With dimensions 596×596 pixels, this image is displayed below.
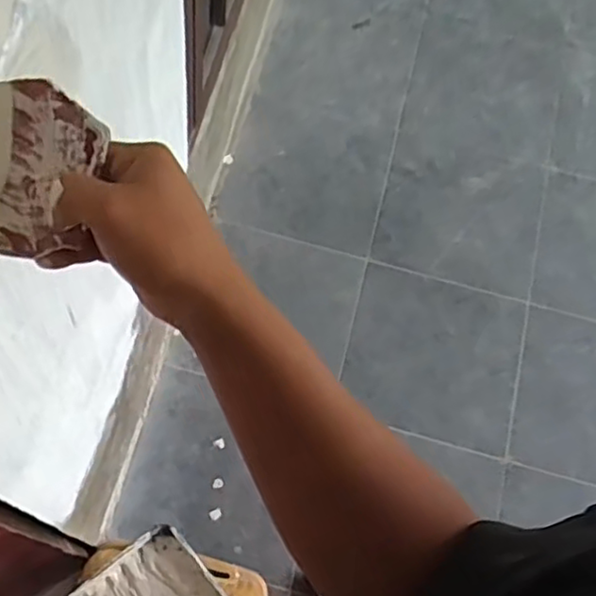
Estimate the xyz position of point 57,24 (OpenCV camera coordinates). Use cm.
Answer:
(-18.8, -21.0, 52.9)

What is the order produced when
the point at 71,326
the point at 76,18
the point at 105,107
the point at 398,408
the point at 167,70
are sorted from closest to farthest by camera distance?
the point at 76,18 < the point at 105,107 < the point at 71,326 < the point at 167,70 < the point at 398,408

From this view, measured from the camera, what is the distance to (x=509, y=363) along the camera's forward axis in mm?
1572

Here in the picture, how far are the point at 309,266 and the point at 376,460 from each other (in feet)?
3.905

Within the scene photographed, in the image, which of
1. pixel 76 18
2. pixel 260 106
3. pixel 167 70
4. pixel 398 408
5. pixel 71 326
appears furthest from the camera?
pixel 260 106

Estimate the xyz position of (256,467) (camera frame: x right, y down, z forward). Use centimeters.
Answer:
(-2.6, 10.3, 40.2)

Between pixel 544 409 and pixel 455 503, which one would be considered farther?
pixel 544 409

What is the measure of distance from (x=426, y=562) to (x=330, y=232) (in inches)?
51.85

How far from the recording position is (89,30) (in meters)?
0.595

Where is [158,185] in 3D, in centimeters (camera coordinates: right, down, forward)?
(-7.6, -6.0, 36.9)

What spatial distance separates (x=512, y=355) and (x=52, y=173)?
135.8 centimetres

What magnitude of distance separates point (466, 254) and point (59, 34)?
130.7 centimetres

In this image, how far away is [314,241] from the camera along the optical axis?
1.669m

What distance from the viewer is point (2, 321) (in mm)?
567

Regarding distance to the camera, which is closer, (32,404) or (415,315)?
(32,404)

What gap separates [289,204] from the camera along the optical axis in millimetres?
1661

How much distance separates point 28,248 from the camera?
0.395 meters

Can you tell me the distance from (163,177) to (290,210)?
4.246 feet

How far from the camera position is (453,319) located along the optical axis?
1.585 metres

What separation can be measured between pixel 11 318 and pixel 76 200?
28.4cm

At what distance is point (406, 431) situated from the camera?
148.7cm

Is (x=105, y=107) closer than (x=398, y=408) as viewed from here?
Yes

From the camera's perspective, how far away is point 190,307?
0.366m
